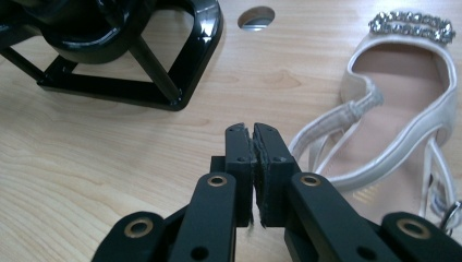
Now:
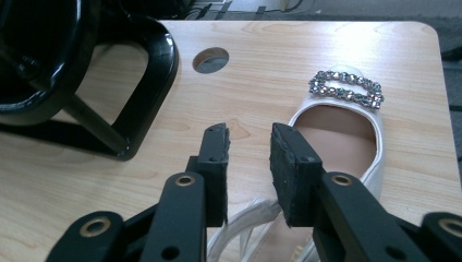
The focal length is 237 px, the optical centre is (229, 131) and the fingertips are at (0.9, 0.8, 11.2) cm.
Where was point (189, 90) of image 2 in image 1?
[235, 46]
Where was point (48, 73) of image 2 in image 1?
[121, 10]
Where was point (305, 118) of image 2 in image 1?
[366, 58]
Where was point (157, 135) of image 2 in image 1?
[207, 88]
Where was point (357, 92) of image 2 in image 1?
[426, 27]
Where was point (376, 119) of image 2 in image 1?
[448, 52]
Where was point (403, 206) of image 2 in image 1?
out of view
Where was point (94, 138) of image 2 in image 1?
[151, 84]
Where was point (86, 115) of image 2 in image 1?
[148, 58]
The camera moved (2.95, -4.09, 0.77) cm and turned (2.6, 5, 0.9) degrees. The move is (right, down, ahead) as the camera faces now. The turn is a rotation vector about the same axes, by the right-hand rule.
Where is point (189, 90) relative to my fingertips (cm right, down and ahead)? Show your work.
In image 1: (235, 46)
Lens distortion: small
With the camera's turn undone = (235, 46) rotated by (-2.6, -5, -0.9) degrees = (213, 58)
Shift in y = 58 − 90 = -32 px
Pixels from centre = 58 − 131 = -73 px
Depth = (focal length × move down − pixels from centre × move ahead) ÷ shift = (237 × (-4.09) − (-73) × 0.77) ÷ (-32) = (-969.33 − (-56.21)) ÷ (-32) = -913.12 ÷ (-32) = 28.5 cm
Right of the camera = (x − centre x) × depth ÷ focal length = (189 − 229) × 28.5 ÷ 237 = -4.8 cm
Down from the camera = (y − centre y) × depth ÷ focal length = (90 − 131) × 28.5 ÷ 237 = -4.9 cm
From the fingertips = (right, down, depth) − fingertips = (-4.8, -4.9, 28.5) − (0.9, 0.8, 11.2) = (-5.7, -5.7, 17.3) cm
Would closing now pinch that exact spot? no
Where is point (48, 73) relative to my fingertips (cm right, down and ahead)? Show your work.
In image 1: (121, 10)
Lens distortion: small
With the camera's turn undone = (121, 10) rotated by (-2.6, -5, -0.9) degrees = (96, 20)
Shift in y = 20 − 73 = -53 px
Pixels from centre = 20 − 131 = -111 px
Depth = (focal length × move down − pixels from centre × move ahead) ÷ shift = (237 × (-4.09) − (-111) × 0.77) ÷ (-53) = (-969.33 − (-85.47)) ÷ (-53) = -883.86 ÷ (-53) = 16.7 cm
Right of the camera = (x − centre x) × depth ÷ focal length = (48 − 229) × 16.7 ÷ 237 = -12.8 cm
Down from the camera = (y − centre y) × depth ÷ focal length = (73 − 131) × 16.7 ÷ 237 = -4.1 cm
From the fingertips = (right, down, depth) − fingertips = (-12.8, -4.1, 16.7) − (0.9, 0.8, 11.2) = (-13.7, -4.9, 5.5) cm
Would closing now pinch that exact spot? no
